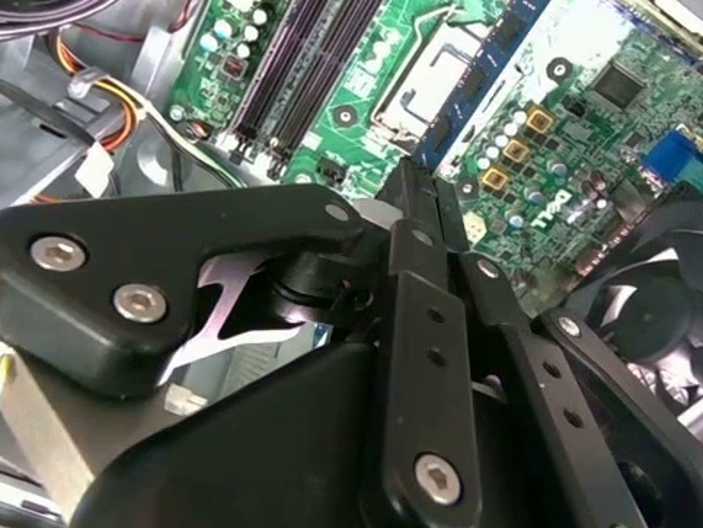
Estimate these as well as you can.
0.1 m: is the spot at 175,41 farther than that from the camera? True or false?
true

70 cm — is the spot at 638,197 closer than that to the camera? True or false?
true

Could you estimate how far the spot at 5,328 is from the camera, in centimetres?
7.4

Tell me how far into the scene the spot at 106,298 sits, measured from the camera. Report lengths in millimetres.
74

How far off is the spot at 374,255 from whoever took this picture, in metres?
0.117

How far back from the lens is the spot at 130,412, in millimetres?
74

